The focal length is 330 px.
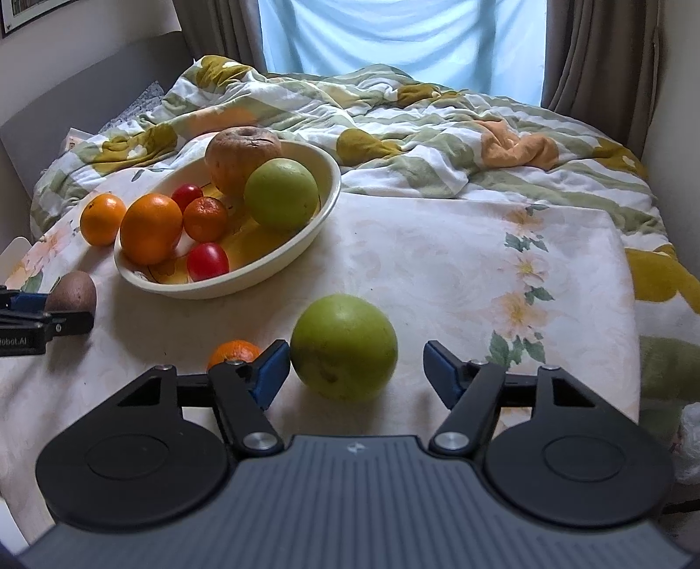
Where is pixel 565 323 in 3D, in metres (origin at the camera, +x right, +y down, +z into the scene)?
(0.134, 0.034, 0.172)

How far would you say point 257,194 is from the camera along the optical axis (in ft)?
0.733

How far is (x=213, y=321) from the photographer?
0.201 meters

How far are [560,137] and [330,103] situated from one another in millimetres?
640

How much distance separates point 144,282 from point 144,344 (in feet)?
0.149

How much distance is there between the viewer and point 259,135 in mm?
254

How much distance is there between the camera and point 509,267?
211mm

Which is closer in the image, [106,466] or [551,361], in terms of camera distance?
[106,466]

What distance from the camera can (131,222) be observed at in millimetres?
200

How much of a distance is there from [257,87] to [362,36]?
2.290ft

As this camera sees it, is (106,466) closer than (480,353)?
Yes

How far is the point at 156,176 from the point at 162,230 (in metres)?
0.226

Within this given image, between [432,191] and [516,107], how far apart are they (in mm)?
668

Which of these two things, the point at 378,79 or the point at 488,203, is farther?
the point at 378,79

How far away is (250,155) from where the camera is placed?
0.790ft

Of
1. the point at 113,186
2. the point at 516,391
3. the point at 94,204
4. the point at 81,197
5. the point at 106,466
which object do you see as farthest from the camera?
the point at 81,197

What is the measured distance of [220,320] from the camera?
0.660 ft

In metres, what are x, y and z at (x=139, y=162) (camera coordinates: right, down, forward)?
(-0.696, -0.348, 0.847)

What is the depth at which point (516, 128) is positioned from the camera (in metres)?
0.775

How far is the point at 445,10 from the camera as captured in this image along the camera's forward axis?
97.4 centimetres

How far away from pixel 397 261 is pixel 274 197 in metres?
0.096

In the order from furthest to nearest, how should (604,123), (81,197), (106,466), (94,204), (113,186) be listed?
(604,123) > (81,197) > (113,186) > (94,204) > (106,466)

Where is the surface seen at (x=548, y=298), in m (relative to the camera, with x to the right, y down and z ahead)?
(0.129, 0.019, 0.188)
